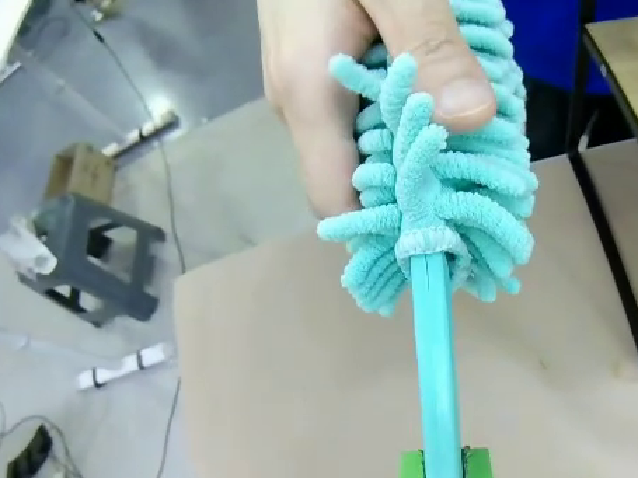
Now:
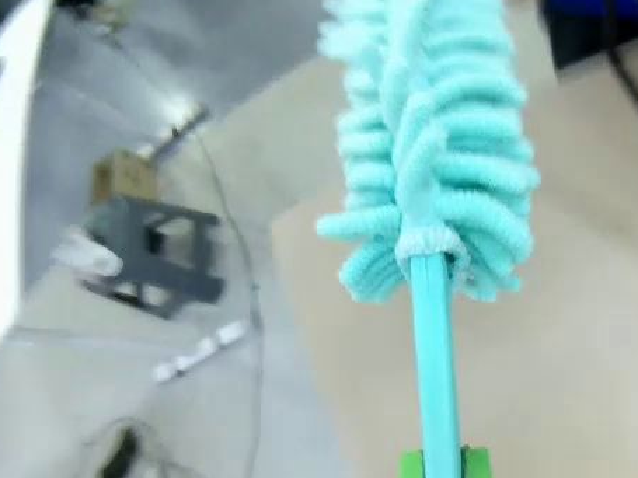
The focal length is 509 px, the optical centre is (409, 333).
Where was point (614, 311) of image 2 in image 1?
[518, 456]
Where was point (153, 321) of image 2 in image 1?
[84, 328]
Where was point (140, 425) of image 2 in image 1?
[52, 427]
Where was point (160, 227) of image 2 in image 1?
[106, 233]
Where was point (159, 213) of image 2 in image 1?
[106, 218]
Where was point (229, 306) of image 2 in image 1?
[158, 327]
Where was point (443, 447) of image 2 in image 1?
moved
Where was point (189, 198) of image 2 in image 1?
[142, 208]
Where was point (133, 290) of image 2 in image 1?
[68, 293]
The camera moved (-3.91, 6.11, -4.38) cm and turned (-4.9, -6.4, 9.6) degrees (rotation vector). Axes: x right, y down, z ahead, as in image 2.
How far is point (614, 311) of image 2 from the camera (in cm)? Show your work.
In image 1: (518, 456)
Lens distortion: too large to triangulate
Estimated depth ≈ 40.9 cm
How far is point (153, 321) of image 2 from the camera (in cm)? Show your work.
In image 1: (84, 328)
Lens distortion: too large to triangulate
Estimated depth ≈ 179.1 cm
